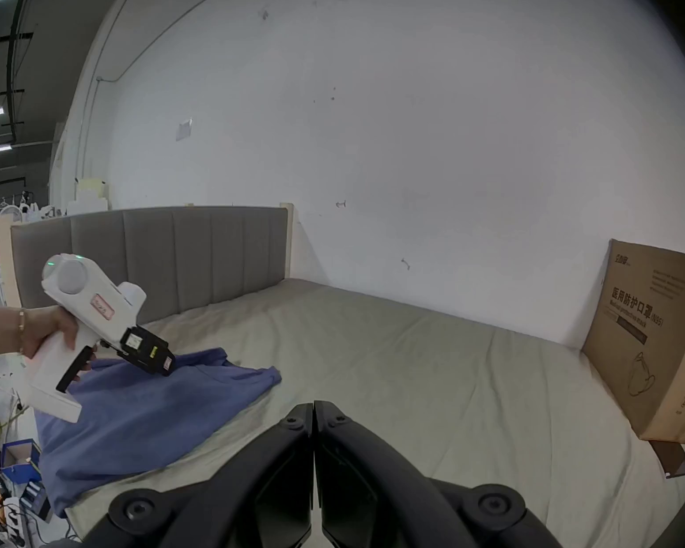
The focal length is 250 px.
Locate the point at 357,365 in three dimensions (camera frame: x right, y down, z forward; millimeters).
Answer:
(41, 228, 599)

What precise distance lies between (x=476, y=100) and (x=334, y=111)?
669 mm

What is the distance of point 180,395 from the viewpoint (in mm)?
375

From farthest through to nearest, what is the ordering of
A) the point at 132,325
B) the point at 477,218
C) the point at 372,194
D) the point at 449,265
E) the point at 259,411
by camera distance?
1. the point at 372,194
2. the point at 449,265
3. the point at 477,218
4. the point at 259,411
5. the point at 132,325

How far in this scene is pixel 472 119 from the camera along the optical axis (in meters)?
0.84

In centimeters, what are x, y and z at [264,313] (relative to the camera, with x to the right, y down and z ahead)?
(-27.5, 13.8, 85.4)

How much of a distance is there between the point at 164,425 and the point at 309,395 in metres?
0.29

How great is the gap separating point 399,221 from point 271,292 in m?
0.64

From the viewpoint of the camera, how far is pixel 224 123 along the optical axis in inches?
55.45

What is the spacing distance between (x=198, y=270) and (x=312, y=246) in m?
0.63

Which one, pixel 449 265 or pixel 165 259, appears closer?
pixel 165 259

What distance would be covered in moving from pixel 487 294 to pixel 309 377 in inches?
31.15

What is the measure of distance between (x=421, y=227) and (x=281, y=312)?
25.86 inches

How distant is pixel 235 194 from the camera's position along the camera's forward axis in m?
1.44

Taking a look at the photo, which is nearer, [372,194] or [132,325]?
[132,325]

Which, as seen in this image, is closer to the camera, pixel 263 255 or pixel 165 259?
pixel 165 259

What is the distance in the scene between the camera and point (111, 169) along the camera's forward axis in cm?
190.8

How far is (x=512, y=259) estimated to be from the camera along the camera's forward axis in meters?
0.86

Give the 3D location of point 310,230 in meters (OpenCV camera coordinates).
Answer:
(-0.158, -0.222, 1.253)

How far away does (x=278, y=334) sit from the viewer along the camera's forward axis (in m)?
0.71

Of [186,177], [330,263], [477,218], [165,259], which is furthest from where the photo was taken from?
[186,177]

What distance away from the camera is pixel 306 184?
1225 mm

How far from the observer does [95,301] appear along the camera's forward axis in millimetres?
241
